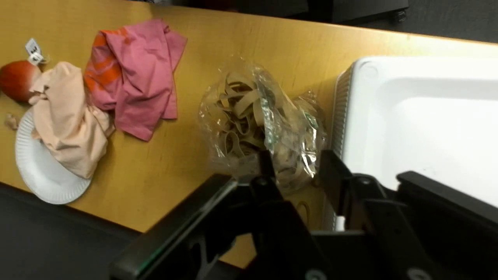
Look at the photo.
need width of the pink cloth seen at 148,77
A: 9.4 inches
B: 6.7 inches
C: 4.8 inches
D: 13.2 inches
B
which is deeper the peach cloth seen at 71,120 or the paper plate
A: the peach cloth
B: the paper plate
B
